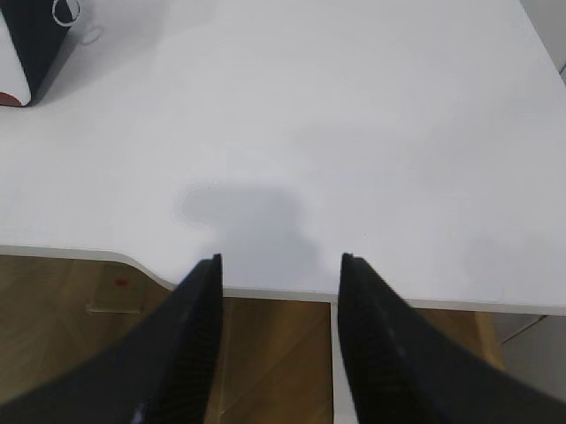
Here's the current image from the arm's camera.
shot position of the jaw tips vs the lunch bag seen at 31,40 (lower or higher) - Lower
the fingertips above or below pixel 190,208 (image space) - Below
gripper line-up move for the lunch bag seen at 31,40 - Left by 0.21 m and up by 0.04 m
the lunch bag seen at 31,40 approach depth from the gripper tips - 0.31 m
